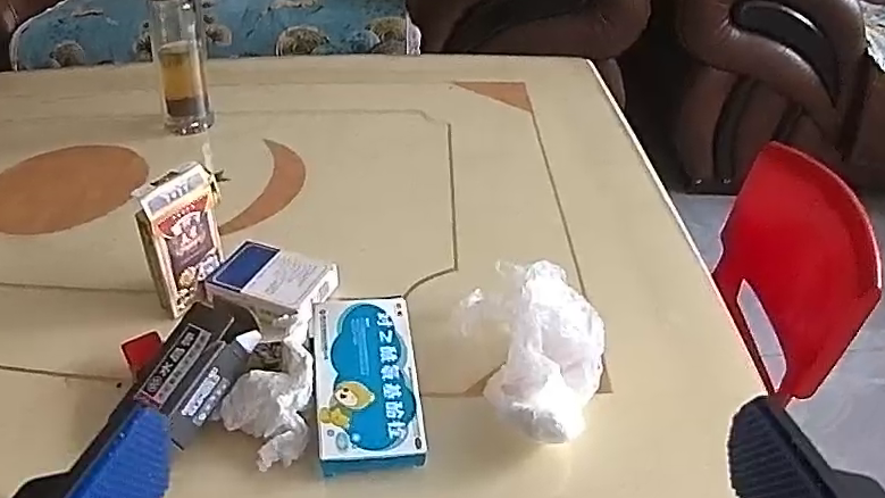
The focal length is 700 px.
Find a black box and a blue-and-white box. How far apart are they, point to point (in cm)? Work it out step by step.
Black box: at (197, 360), depth ≈ 39.7 cm
Blue-and-white box: at (369, 384), depth ≈ 40.8 cm
Offset across the image ≈ 10.5 cm
Depth offset = 40.8 - 39.7 = 1.1 cm
Total distance = sqrt(offset across the image^2 + depth offset^2) = sqrt(10.5^2 + 1.1^2) = 10.6 cm
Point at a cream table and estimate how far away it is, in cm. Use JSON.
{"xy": [0, 316], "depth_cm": 48.9}
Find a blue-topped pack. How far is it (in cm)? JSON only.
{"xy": [272, 280], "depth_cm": 51.4}
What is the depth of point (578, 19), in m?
1.347
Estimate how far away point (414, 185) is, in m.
0.682
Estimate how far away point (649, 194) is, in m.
0.676
